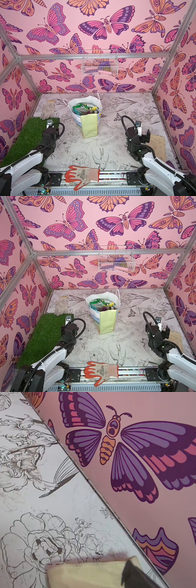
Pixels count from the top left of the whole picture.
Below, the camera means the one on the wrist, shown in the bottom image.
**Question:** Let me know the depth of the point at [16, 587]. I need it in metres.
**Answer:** 0.21 m

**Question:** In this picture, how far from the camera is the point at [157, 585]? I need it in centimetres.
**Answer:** 10 cm

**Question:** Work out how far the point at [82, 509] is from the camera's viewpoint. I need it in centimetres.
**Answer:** 33 cm

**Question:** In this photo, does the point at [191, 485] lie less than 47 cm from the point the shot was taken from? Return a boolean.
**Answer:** true

